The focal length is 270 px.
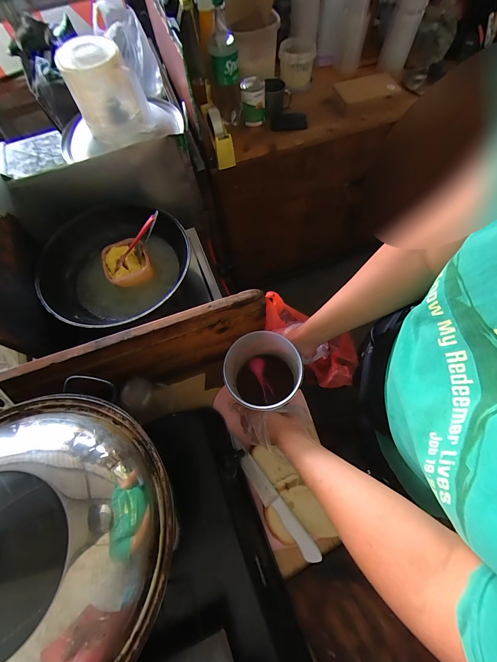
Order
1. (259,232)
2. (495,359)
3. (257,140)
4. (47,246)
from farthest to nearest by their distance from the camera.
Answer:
(259,232) → (257,140) → (47,246) → (495,359)

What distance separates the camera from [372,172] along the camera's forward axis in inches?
41.82

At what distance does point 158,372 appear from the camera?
591 mm

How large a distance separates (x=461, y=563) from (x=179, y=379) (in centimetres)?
55.7

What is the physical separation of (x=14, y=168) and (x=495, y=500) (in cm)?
155.4

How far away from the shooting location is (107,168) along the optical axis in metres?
0.63

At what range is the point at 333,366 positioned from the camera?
686 millimetres

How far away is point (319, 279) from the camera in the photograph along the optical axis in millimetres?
1460

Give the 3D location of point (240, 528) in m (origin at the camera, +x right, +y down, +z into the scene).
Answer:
(-0.014, 0.345, 0.476)

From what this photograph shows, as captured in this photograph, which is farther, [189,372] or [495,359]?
[189,372]

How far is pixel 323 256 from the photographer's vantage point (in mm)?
1375

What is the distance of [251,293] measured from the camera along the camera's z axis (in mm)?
439

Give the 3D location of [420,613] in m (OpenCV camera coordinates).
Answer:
(0.145, 0.238, 0.230)

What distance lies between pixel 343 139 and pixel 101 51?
27.77 inches

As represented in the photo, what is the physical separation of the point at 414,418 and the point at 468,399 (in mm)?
59

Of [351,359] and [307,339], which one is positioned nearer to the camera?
[307,339]

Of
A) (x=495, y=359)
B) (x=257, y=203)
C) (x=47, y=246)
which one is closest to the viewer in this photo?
(x=495, y=359)

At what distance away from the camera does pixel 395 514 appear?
0.29m

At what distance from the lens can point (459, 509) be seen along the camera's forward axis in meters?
0.21

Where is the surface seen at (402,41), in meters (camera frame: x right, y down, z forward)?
(0.494, -0.927, 0.874)

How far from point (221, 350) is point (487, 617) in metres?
0.51

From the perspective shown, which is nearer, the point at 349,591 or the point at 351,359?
the point at 349,591

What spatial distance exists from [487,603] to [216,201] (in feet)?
3.24
